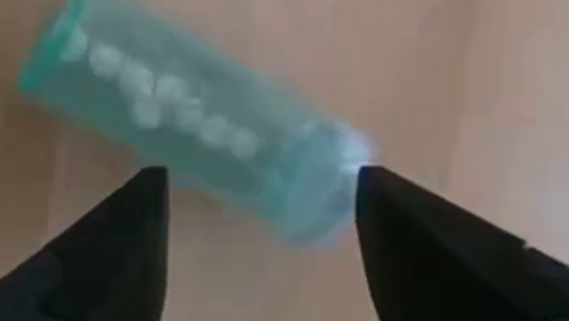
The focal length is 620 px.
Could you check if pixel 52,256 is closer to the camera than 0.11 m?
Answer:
Yes.
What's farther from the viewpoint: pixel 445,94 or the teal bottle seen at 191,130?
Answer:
I'd go with pixel 445,94.
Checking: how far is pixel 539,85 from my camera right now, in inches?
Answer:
I'd estimate 6.9 in.
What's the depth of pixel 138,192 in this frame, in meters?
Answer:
Somewhere near 0.101 m.
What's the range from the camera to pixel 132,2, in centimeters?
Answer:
11.3 cm from the camera.
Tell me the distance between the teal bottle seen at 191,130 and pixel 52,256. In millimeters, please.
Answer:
It's about 42 mm.
